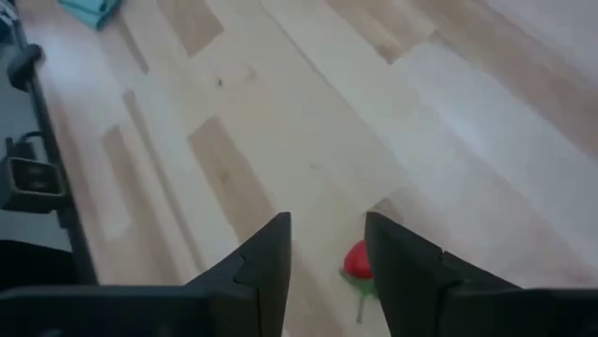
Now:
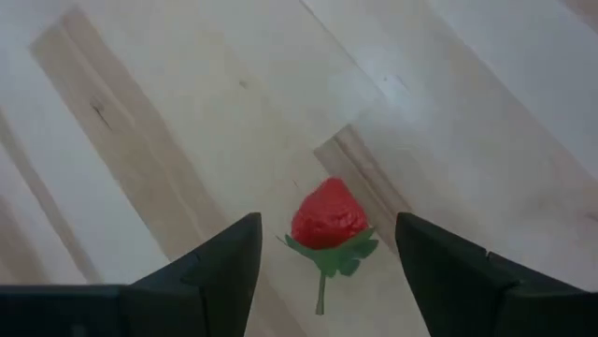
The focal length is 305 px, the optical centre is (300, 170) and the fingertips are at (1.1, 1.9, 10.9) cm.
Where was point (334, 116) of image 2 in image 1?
[376, 191]
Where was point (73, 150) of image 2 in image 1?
[206, 205]
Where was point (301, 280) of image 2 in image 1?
[347, 299]
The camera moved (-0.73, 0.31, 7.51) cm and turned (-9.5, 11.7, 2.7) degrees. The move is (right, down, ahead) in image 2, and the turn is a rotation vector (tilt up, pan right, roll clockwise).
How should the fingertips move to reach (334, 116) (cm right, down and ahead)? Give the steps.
Same point in image 1: (376, 191)
Lens distortion: small
With the camera's turn undone = (376, 191) rotated by (9.5, -11.7, -2.7) degrees = (312, 138)
Parallax in x = 312 − 334 = -22 px
Pixels from centre = 312 − 300 = 12 px
Depth = (focal length × move right − pixels from centre × move ahead) / parallax = (305 × (-0.73) − 12 × 7.51) / (-22) = (-222.65 − 90.12) / (-22) = -312.77 / (-22) = 14.2 cm
Right of the camera = (x − centre x) × depth / focal length = (334 − 300) × 14.2 / 305 = 1.6 cm
Down from the camera = (y − centre y) × depth / focal length = (116 − 170) × 14.2 / 305 = -2.5 cm
Offset = (right, down, depth) − fingertips = (1.6, -2.5, 14.2) − (1.1, 1.9, 10.9) = (0.5, -4.4, 3.3) cm
Between the fingers? no
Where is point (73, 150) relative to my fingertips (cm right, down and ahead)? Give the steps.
Same point in image 1: (206, 205)
Lens distortion: small
With the camera's turn undone = (206, 205) rotated by (9.5, -11.7, -2.7) degrees = (134, 161)
Parallax in x = 134 − 73 = 61 px
Pixels from centre = 134 − 300 = -166 px
Depth = (focal length × move right − pixels from centre × move ahead) / parallax = (305 × (-0.73) − (-166) × 7.51) / 61 = (-222.65 − (-1246.66)) / 61 = 1024.01 / 61 = 16.8 cm
Right of the camera ≈ -12.7 cm
Down from the camera ≈ -1.1 cm
Offset = (right, down, depth) − fingertips = (-12.7, -1.1, 16.8) − (1.1, 1.9, 10.9) = (-13.8, -3.0, 5.9) cm
Between the fingers? no
